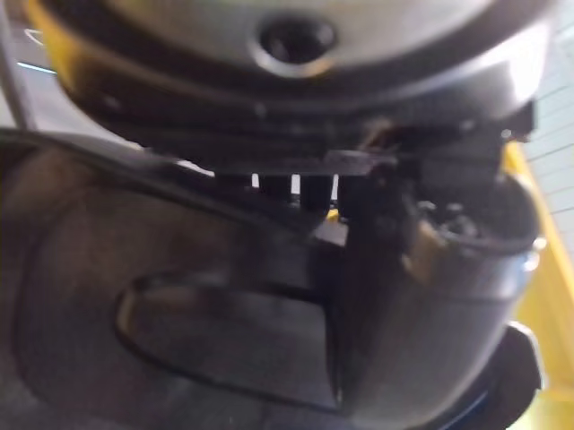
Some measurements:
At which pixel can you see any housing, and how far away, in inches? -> (180, 313), 3.6 inches
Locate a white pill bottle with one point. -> Not in frame
